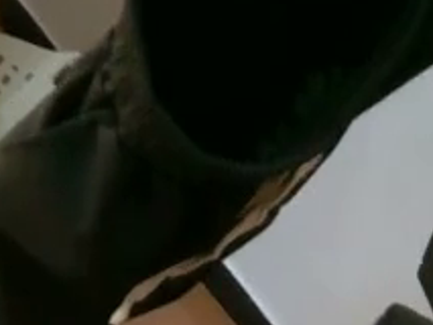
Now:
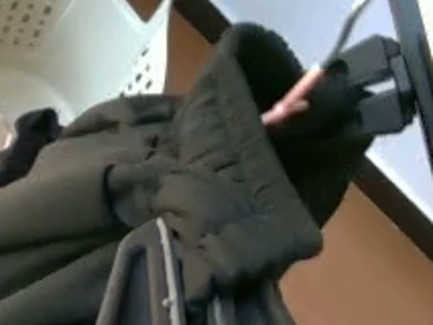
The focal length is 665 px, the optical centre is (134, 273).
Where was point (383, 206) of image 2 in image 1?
out of view
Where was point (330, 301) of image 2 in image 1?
out of view
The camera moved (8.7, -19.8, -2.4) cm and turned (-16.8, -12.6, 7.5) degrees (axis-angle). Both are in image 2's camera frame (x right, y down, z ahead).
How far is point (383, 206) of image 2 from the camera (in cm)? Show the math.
In image 1: out of view, so can't triangulate
Depth by eye ≈ 160.9 cm
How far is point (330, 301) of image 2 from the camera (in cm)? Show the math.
In image 1: out of view, so can't triangulate
Depth by eye ≈ 148.7 cm
